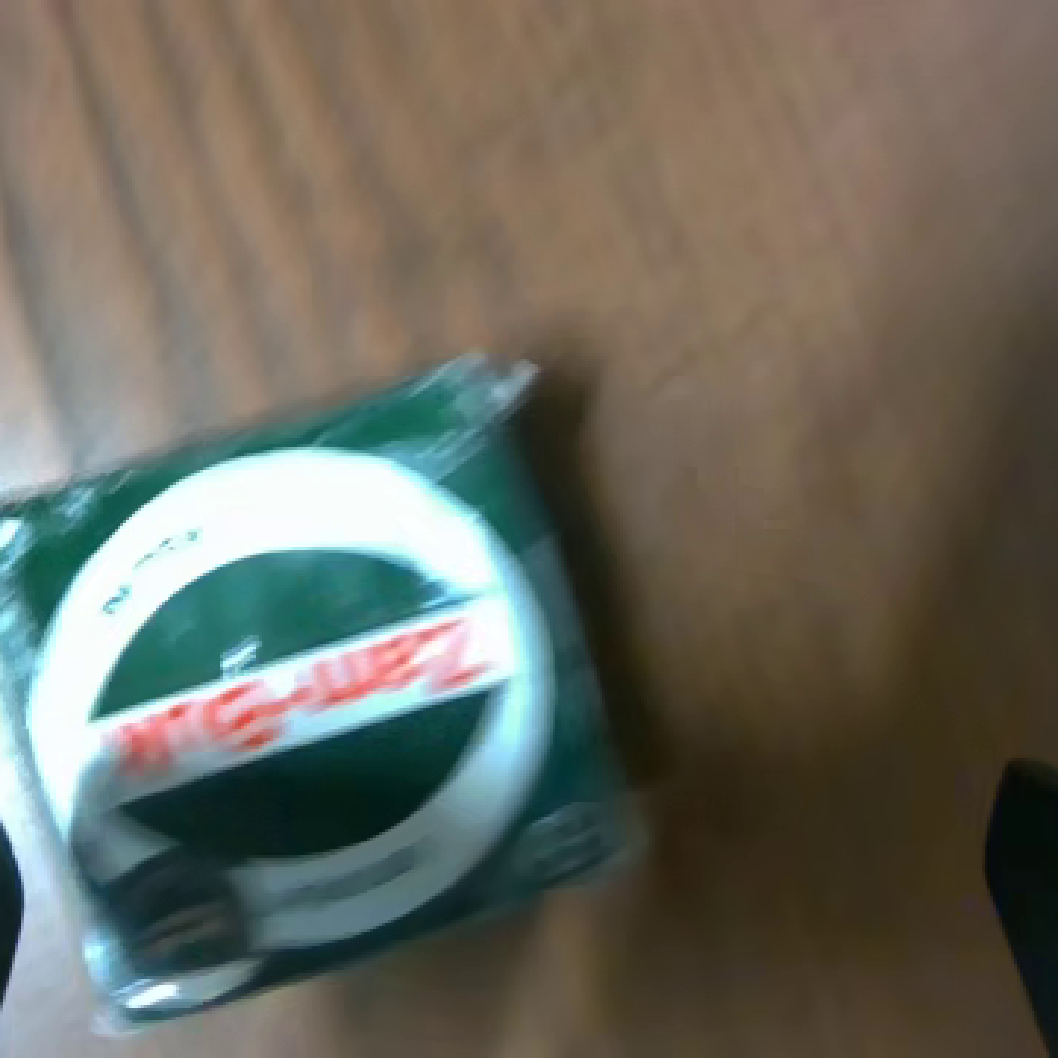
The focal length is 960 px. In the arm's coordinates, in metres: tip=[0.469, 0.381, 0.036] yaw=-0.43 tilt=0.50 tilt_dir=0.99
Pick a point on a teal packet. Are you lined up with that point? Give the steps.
Teal packet: at (298, 674)
Going straight down, the gripper lands at: (464, 834)
Gap right in the picture ~ -0.019 m
Gap up in the picture ~ 0.018 m
Picture right, in the arm's axes = (cos(yaw), sin(yaw)) = (cos(-0.43), sin(-0.43)) = (0.909, -0.417)
Picture up, in the arm's axes = (-sin(yaw), cos(yaw)) = (0.417, 0.909)
Move = gap right * picture right + gap up * picture up = -0.019 * (0.909, -0.417) + 0.018 * (0.417, 0.909) = (-0.010, 0.024) m
Target = tip + move = (0.469, 0.381) + (-0.010, 0.024) = (0.459, 0.405) m
Length of the move = sqrt((-0.010)**2 + 0.024**2) = 0.026 m
Lined up (within 0.02 m)? 0.026 >= 0.02, so no
